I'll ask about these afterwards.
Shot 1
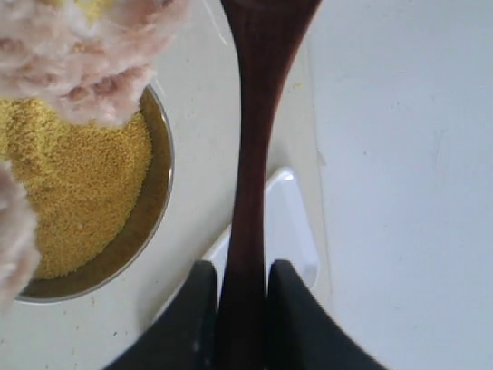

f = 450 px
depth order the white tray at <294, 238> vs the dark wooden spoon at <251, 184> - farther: white tray
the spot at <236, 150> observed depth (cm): 45.4
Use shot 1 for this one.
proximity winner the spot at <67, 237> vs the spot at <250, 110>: spot at <250, 110>
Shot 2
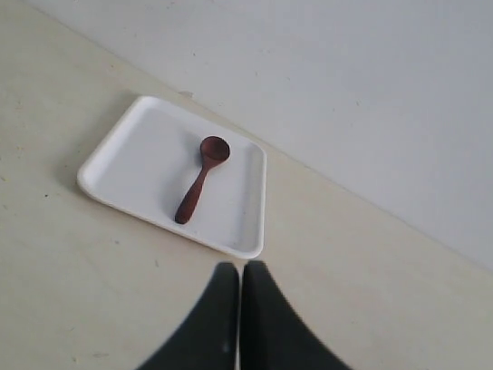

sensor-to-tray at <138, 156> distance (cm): 50.8
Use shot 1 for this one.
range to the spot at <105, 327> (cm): 35.1
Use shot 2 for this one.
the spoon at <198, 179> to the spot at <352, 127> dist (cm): 26.1
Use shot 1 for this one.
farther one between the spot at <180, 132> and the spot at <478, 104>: spot at <478, 104>
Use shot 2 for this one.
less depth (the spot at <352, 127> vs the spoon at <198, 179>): spoon at <198, 179>
